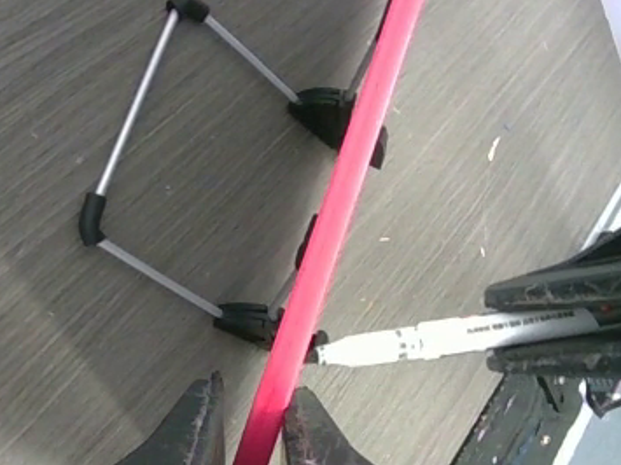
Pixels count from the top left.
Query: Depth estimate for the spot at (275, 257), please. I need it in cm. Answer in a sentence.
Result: From the lens, the spot at (275, 257) is about 46.2 cm away.
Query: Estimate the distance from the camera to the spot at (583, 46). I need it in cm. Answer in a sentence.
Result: The z-distance from the camera to the spot at (583, 46) is 78.6 cm.
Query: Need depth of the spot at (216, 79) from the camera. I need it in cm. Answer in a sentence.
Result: The spot at (216, 79) has a depth from the camera of 44.2 cm.
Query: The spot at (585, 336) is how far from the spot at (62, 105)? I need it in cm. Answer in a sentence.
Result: The real-world distance between the spot at (62, 105) and the spot at (585, 336) is approximately 27.1 cm.
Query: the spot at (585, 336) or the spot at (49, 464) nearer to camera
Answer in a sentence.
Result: Between the spot at (49, 464) and the spot at (585, 336), the nearer to the camera turns out to be the spot at (585, 336).
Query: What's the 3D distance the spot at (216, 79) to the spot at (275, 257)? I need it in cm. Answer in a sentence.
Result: Measured point to point, the spot at (216, 79) and the spot at (275, 257) are 11.0 cm apart.
